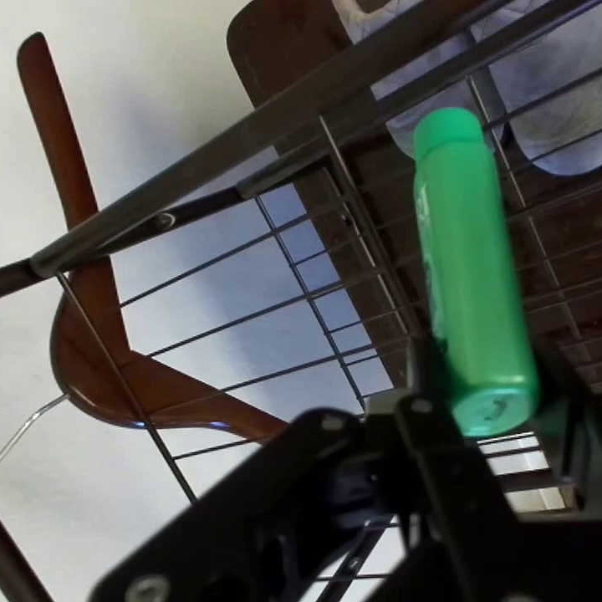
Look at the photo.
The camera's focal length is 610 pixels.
The green bottle located at column 476, row 308 would end up on which side, left or right, if the picture were turned through 360°?
A) left
B) right
-> B
To place a cup beside the shoe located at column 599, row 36 on the side away from the green bottle located at column 476, row 308, should it go right or left of the shoe in the image?
A) right
B) left
-> A
Advising a photographer using on-camera flash on two matching objects: which risks being underexposed, the green bottle located at column 476, row 308 or the shoe?
A) the shoe
B) the green bottle
-> A
If the goal is to get the shoe nearer the photo's vertical midline, should I tap its right or left side?
A) right
B) left
-> A
If a robot cleared objects in order of distance from the camera, nearest first, would the shoe be cleared before the green bottle located at column 476, row 308?
A) yes
B) no
-> B
